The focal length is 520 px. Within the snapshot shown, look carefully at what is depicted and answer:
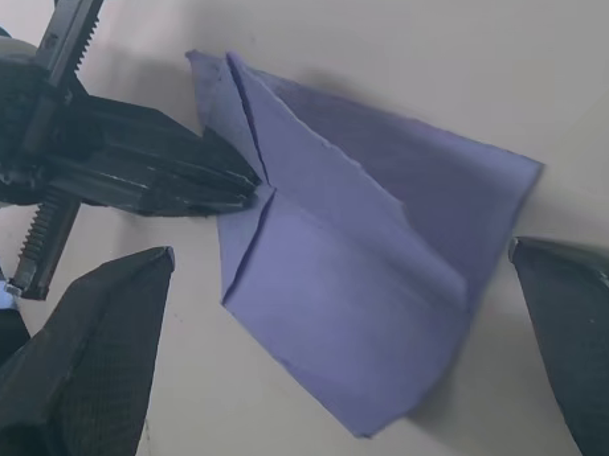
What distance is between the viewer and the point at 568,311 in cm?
8.1

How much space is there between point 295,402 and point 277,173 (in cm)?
6.6

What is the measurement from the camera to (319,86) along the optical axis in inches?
6.20

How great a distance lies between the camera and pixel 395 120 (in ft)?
0.437

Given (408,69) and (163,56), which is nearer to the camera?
(408,69)

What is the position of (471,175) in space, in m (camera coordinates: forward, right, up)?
(0.116, 0.038, 0.012)

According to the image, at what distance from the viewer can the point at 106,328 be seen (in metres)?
0.069

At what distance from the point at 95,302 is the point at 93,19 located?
145 mm

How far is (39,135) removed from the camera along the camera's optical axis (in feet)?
0.547

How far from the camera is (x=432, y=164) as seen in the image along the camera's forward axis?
122mm

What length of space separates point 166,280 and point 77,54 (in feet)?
0.376

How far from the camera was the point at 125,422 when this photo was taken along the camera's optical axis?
77 mm

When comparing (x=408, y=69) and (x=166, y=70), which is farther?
(x=166, y=70)

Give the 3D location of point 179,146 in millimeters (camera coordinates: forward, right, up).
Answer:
(165, -40, 26)

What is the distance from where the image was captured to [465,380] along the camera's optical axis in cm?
11.5

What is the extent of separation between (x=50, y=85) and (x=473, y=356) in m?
0.153

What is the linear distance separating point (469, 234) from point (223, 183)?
7.9 centimetres

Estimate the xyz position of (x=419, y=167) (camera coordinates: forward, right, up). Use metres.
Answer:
(0.123, 0.027, 0.015)

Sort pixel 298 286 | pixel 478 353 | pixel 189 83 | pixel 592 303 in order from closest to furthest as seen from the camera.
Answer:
pixel 592 303
pixel 478 353
pixel 298 286
pixel 189 83

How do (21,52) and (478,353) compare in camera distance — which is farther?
(21,52)

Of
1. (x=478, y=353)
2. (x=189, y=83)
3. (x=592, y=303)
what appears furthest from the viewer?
(x=189, y=83)

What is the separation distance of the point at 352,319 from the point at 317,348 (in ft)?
0.051

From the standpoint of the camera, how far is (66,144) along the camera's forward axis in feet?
0.571
